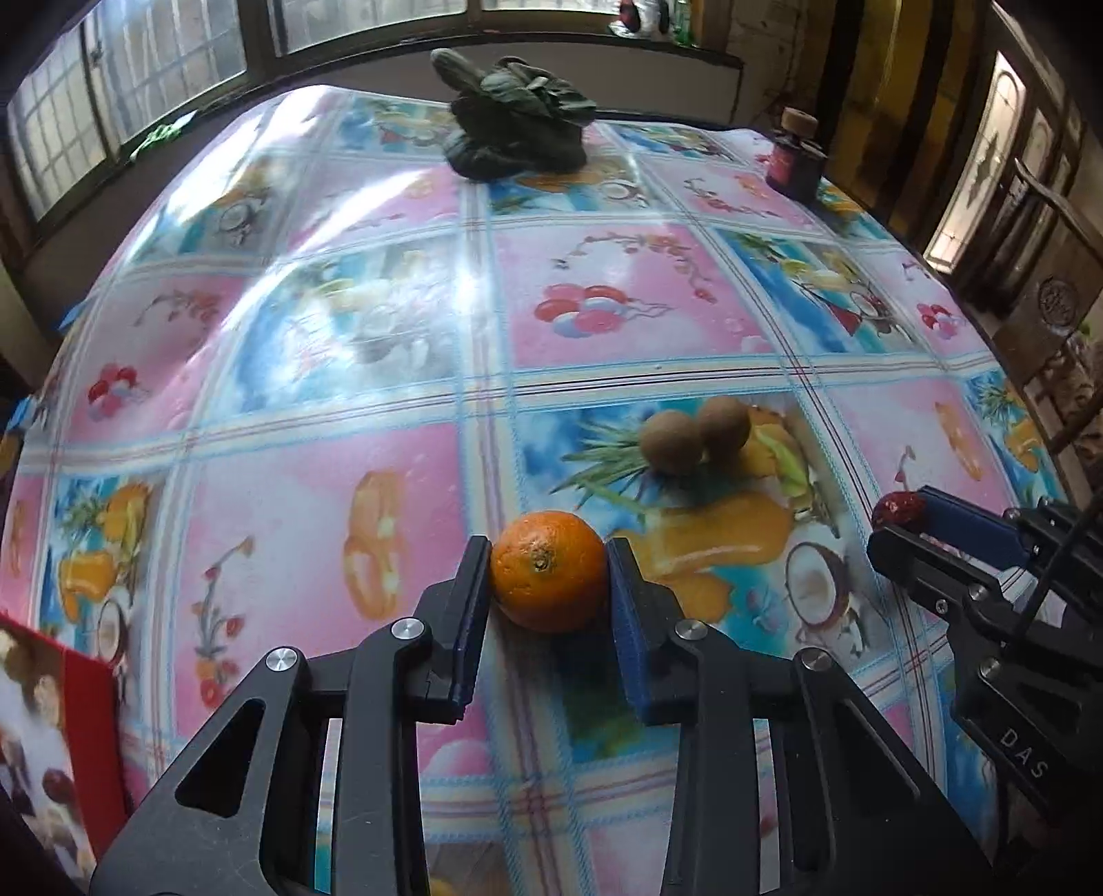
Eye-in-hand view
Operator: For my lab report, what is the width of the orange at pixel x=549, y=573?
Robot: Approximately 3.0 cm.
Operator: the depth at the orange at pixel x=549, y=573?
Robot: Approximately 10.0 cm.
